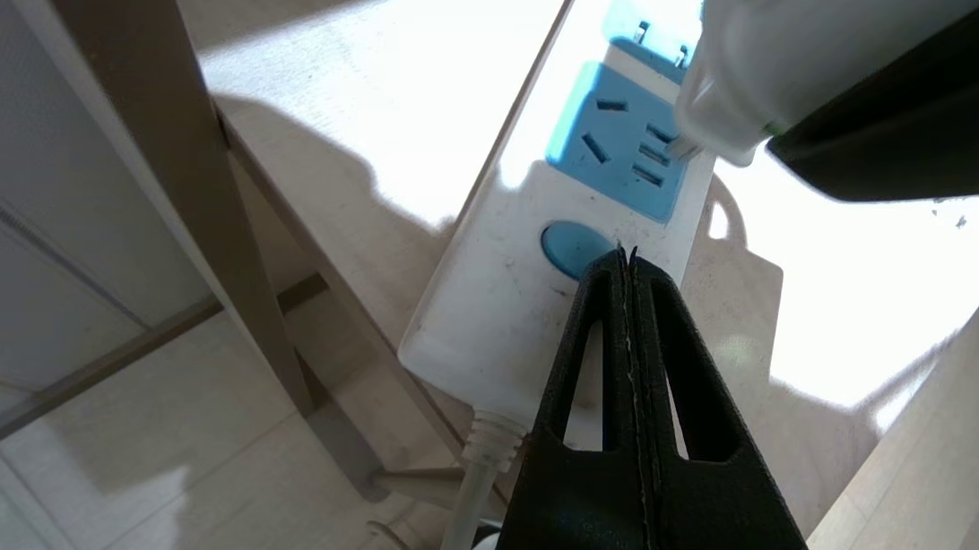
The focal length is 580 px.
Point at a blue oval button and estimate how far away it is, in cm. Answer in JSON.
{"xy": [573, 243], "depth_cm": 13.9}
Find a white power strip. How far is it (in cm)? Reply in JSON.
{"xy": [485, 328], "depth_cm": 13.0}
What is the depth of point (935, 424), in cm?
123.8
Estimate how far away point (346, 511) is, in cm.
80.3
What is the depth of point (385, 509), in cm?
82.2
